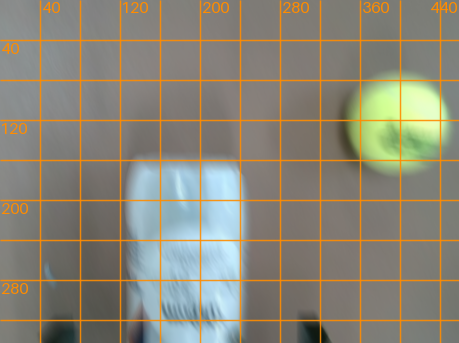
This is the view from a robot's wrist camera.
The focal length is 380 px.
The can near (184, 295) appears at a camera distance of 8.5 in.
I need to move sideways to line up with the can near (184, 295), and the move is 0.2 in to the left.
